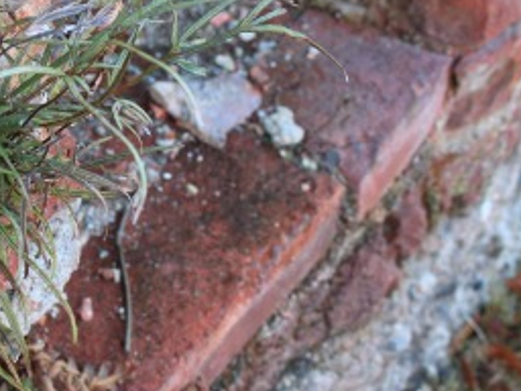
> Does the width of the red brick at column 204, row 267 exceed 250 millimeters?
no
